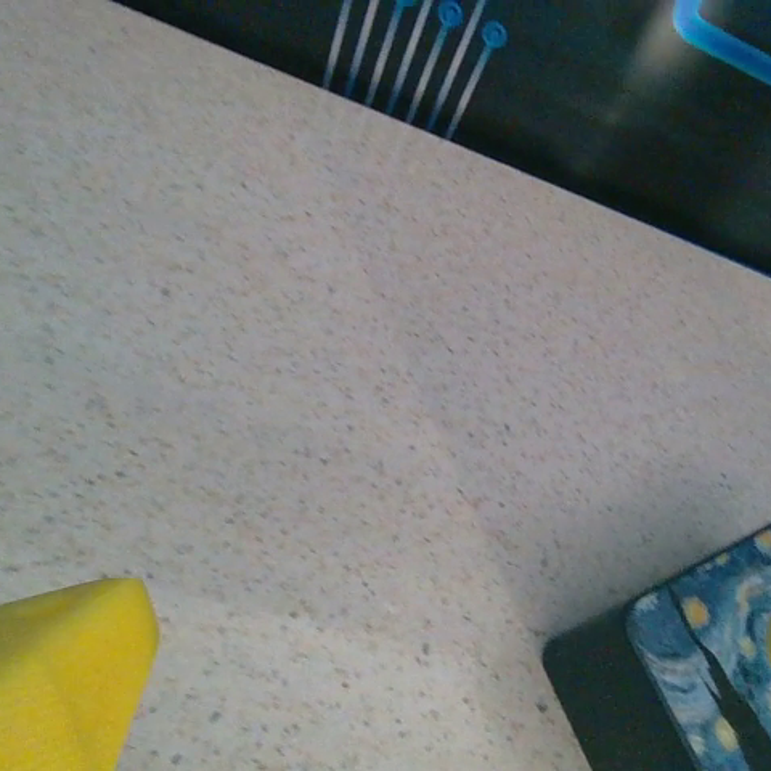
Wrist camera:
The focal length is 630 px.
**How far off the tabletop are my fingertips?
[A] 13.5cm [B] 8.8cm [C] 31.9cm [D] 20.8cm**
[D] 20.8cm

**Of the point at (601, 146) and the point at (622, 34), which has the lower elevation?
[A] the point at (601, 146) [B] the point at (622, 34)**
[A] the point at (601, 146)

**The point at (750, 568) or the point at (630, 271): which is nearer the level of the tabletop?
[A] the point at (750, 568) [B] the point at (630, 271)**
[B] the point at (630, 271)

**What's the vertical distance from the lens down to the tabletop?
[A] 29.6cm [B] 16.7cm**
[A] 29.6cm

